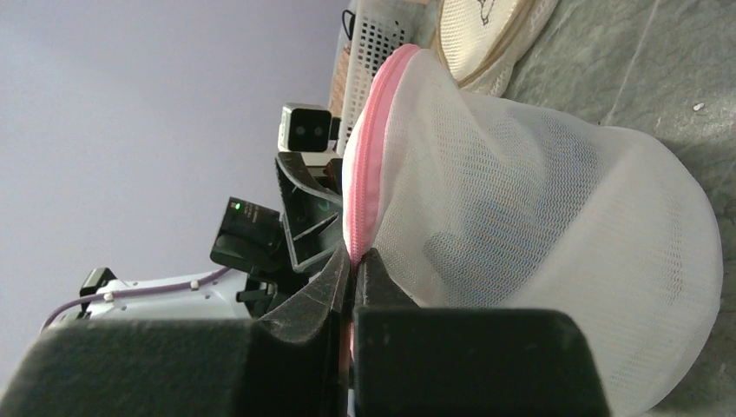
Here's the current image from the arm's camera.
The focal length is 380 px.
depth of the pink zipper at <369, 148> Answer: 12.4cm
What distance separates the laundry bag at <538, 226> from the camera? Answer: 13.8cm
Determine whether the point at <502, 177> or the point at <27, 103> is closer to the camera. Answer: the point at <502, 177>
